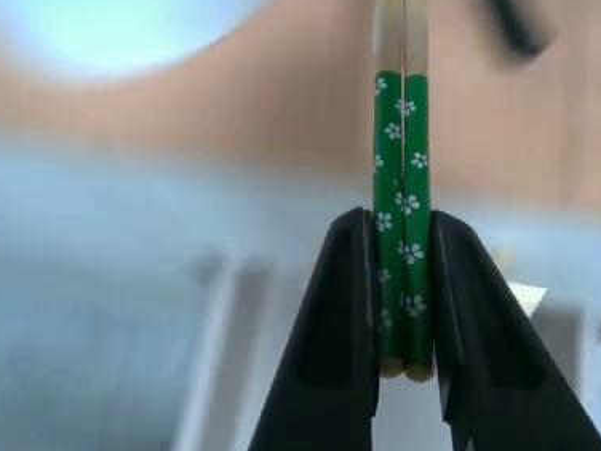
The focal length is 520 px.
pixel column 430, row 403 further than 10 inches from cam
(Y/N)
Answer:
Y
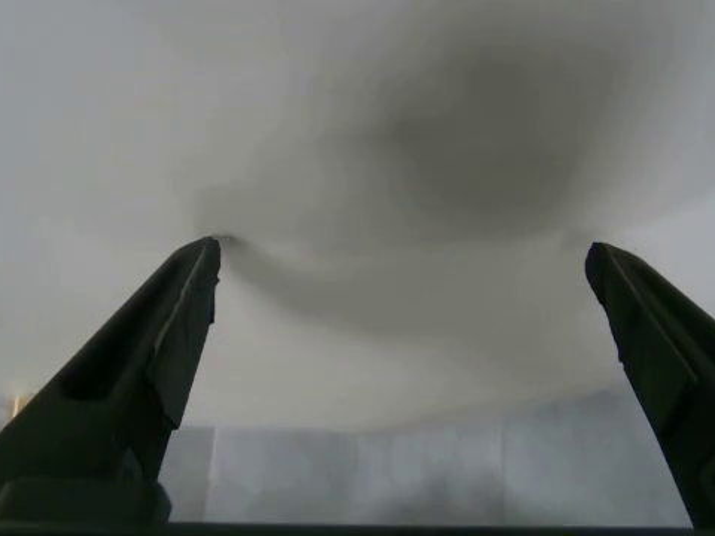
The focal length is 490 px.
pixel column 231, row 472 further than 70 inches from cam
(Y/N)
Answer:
N
